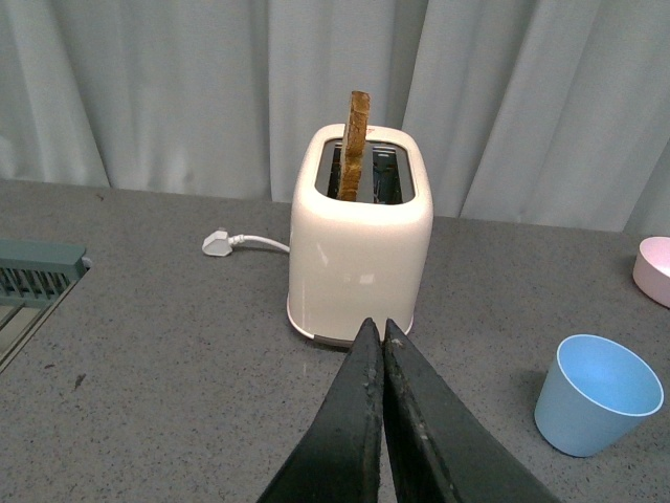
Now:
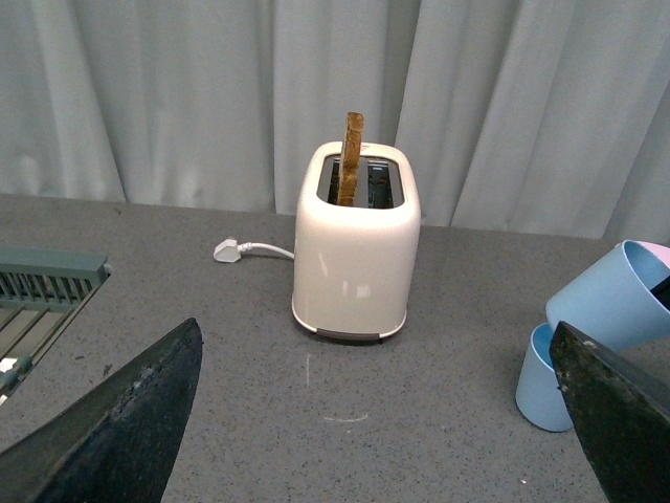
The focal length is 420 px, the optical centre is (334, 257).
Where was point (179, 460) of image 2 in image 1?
[156, 490]
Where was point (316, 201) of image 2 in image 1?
[315, 194]
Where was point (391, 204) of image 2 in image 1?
[399, 198]
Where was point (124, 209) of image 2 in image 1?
[106, 194]
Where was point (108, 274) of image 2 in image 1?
[87, 267]
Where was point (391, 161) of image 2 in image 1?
[398, 147]
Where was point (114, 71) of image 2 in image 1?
[91, 42]
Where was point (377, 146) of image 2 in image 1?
[384, 129]
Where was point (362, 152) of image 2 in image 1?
[367, 136]
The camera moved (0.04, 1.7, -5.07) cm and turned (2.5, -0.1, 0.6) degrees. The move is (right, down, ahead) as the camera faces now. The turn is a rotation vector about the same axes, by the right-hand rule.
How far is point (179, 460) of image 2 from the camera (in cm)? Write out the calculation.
Match in image 1: (156, 490)
Lens distortion: small
Corrected for the turn = (156, 490) rotated by (-2.5, 0.1, -0.6) degrees = (155, 516)
Parallax in y = 516 − 460 = 56 px
Pixels from centre = 516 − 257 = 259 px
Depth = (focal length × move down − pixels from centre × move ahead) / parallax = (420 × 1.7 − 259 × (-5.07)) / 56 = (714 − (-1313.13)) / 56 = 2027.13 / 56 = 36.2 cm
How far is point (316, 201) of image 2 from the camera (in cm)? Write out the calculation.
Match in image 1: (315, 194)
Lens distortion: small
Corrected for the turn = (315, 194) rotated by (-2.5, 0.1, -0.6) degrees = (315, 213)
Parallax in y = 213 − 201 = 12 px
Pixels from centre = 213 − 257 = -44 px
Depth = (focal length × move down − pixels from centre × move ahead) / parallax = (420 × 1.7 − (-44) × (-5.07)) / 12 = (714 − 223.08) / 12 = 490.92 / 12 = 40.9 cm
